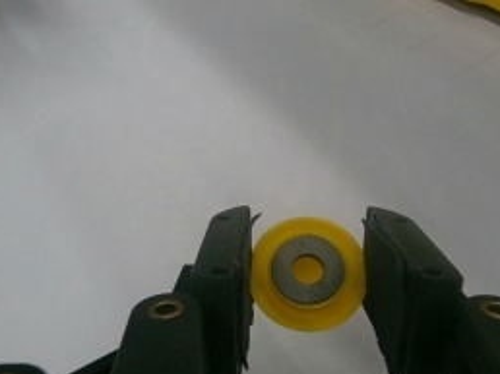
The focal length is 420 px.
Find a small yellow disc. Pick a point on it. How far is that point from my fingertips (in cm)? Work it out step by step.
Where the fingertips would meet: at (307, 264), depth ≈ 11.2 cm
Small yellow disc: at (307, 280), depth ≈ 9.3 cm
Ahead = object depth − fingertip depth = 9.3 − 11.2 = -1.9 cm
Right of the fingertips ≈ -0.2 cm
Down from the fingertips ≈ 0.2 cm
Straight-line distance = √(ahead² + right² + down²) = √((-1.9)² + (-0.2)² + 0.2²) = 1.9 cm
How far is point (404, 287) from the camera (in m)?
0.080
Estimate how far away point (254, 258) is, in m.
0.097
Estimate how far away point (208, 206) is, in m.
0.174
